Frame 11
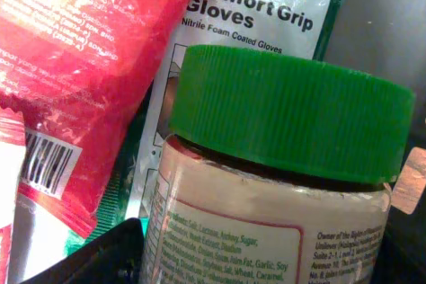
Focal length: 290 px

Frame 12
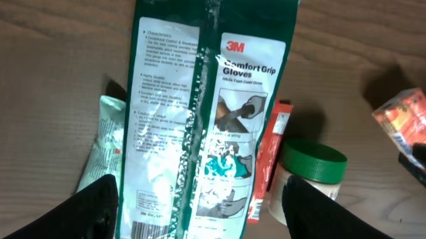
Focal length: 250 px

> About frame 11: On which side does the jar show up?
Right
